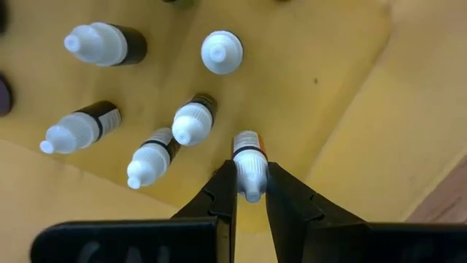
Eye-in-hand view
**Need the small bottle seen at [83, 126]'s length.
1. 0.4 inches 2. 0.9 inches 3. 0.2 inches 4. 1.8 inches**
4

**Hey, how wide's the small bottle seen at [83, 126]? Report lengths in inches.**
0.7 inches.

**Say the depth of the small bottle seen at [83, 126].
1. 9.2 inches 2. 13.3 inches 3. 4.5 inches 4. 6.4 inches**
3

